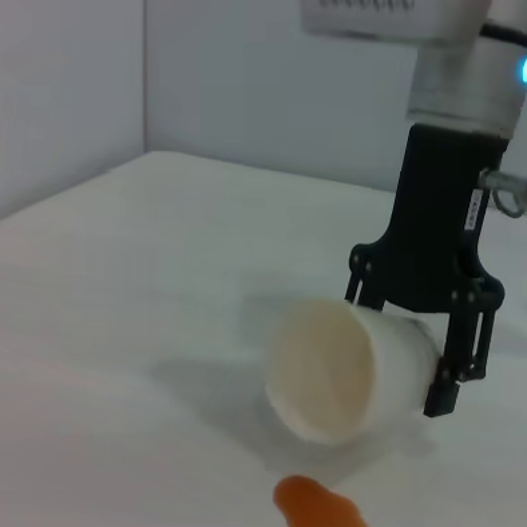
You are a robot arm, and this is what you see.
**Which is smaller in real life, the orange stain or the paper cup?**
The orange stain

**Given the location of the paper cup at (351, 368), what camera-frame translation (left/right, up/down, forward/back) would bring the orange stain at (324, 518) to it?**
1 cm right, 7 cm up, 1 cm forward

